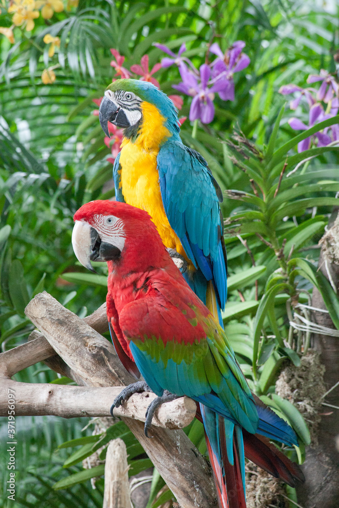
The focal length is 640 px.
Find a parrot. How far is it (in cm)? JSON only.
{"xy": [168, 184], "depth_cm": 124.3}
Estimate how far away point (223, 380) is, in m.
1.040
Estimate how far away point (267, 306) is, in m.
1.310
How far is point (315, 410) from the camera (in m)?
1.350
